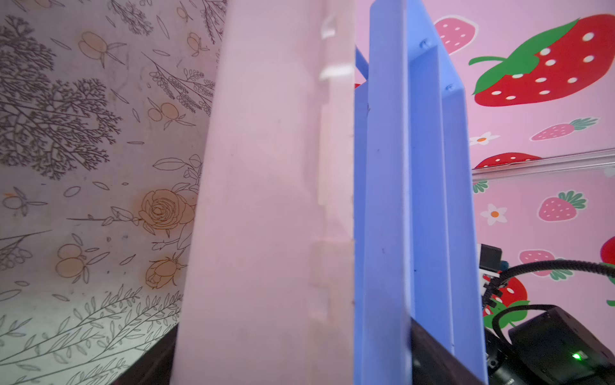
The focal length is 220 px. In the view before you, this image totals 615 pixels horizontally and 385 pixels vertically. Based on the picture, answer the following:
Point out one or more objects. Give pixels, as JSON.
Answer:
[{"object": "lid", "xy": [266, 200]}]

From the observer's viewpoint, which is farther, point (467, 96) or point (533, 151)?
point (533, 151)

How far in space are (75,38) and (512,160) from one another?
0.914m

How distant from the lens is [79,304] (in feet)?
0.381

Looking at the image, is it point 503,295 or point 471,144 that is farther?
point 503,295

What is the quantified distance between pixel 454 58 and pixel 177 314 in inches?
19.16

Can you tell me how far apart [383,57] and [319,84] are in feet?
0.195

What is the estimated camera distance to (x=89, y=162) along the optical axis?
0.123 metres

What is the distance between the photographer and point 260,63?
6.7cm

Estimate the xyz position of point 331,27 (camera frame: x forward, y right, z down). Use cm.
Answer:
(6.7, 1.0, -5.1)

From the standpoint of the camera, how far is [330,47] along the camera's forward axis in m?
0.066

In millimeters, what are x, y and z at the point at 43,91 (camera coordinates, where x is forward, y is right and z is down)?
(112, -133, -54)

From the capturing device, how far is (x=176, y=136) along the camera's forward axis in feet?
0.523

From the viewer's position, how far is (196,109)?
0.173m

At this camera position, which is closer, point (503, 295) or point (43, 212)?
point (43, 212)

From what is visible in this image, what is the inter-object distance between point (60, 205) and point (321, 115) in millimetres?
144

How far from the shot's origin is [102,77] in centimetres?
13.0

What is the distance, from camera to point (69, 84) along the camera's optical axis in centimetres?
11.9
